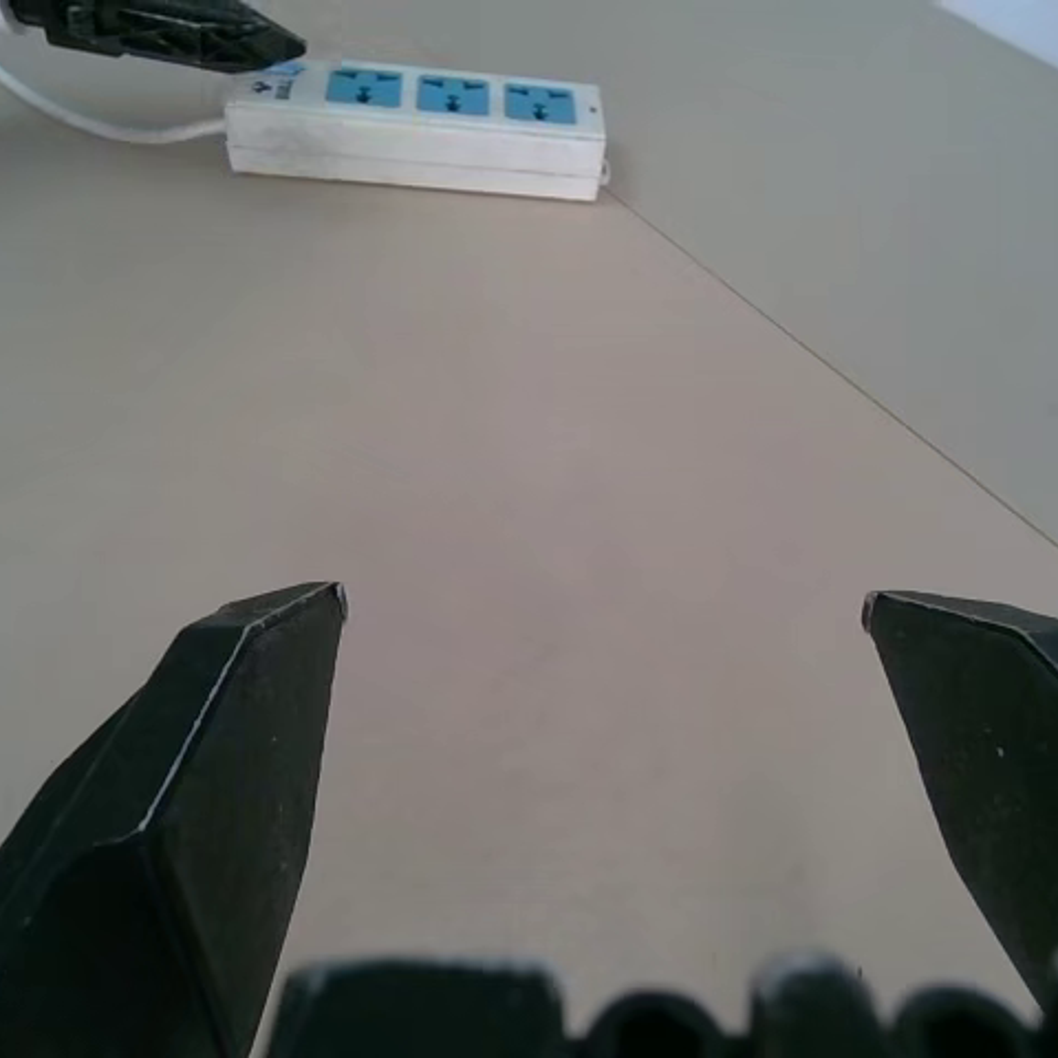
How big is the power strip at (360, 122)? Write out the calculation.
True size ≈ 17.7 cm
Opposite edges: (225, 111), (605, 142)
Apparent size = √((605 − 225)² + (142 − 111)²) = 381 px
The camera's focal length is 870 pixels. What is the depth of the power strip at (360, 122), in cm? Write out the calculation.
Distance from the camera = focal length × true size / apparent size = 870 × 17.7 / 381 = 40.4 cm
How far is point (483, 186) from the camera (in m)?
0.434
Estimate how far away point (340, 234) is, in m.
0.402
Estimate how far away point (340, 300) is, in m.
0.372
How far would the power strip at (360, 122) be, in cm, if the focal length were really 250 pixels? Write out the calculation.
Distance from the camera = focal length × true size / apparent size = 250 × 17.7 / 381 = 11.6 cm
